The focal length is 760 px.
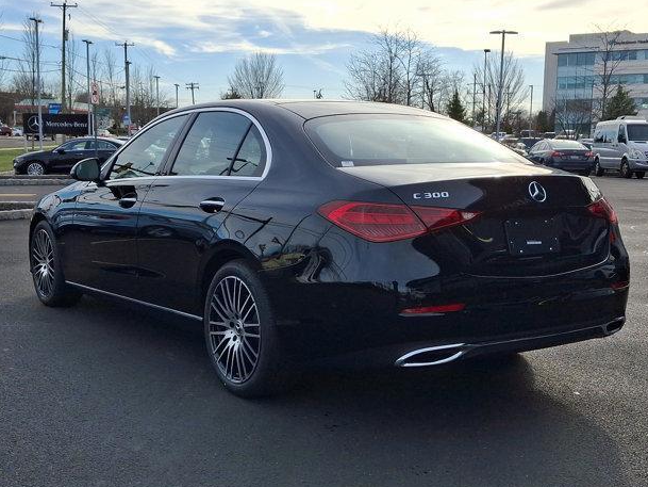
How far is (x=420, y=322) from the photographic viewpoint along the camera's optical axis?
3.41 metres

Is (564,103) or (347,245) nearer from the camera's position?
(347,245)

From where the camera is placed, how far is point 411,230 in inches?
135

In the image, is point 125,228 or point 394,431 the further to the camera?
point 125,228

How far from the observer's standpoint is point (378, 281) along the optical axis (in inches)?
135

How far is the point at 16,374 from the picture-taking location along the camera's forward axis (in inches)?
180

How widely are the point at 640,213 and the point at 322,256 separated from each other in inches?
476

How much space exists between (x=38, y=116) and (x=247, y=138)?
120 ft

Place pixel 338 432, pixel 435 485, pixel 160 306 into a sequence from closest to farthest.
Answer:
pixel 435 485, pixel 338 432, pixel 160 306

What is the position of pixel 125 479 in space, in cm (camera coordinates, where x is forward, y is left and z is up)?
(320, 84, -100)

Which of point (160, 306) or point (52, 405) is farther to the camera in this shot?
point (160, 306)

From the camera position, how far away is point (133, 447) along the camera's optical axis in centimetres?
352

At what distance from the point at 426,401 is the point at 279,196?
137 centimetres

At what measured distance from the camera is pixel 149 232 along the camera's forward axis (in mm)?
4858

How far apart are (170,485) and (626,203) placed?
15.3 metres

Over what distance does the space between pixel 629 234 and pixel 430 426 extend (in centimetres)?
828

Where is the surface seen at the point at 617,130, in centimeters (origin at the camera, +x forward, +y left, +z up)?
(2852, -1105, 425)

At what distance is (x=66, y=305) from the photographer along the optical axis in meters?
6.31

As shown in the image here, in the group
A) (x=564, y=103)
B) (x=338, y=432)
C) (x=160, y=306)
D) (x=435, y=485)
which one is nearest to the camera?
(x=435, y=485)

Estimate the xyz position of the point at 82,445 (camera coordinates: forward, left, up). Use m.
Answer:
(3.53, 1.13, -0.95)

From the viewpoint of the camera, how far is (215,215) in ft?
14.1

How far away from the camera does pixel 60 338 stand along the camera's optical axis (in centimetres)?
538

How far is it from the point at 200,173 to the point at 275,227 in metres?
1.03
